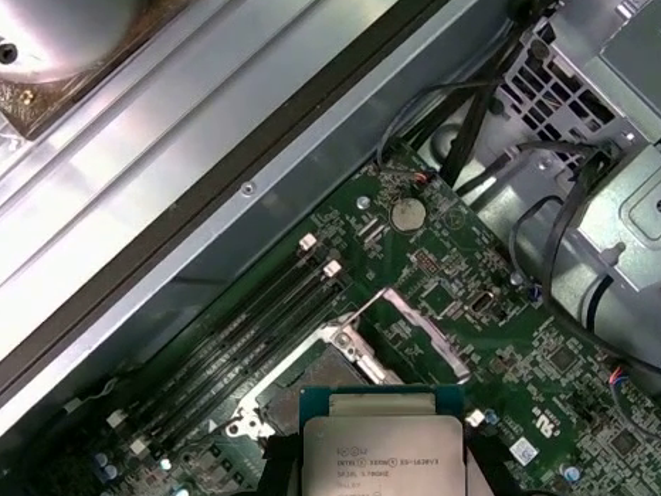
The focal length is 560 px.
How far away from the viewer does the cpu at (379,485) sit, in centimeters?
=> 14.4 cm
Work out how far the spot at (624,493) is from the camera's viewpoint. Use centimeters.
=> 31.5 cm
Estimate how far the spot at (193,323) lies from the cpu at (379,485) in the physical scene. Use centimeters.
=> 21.3 cm
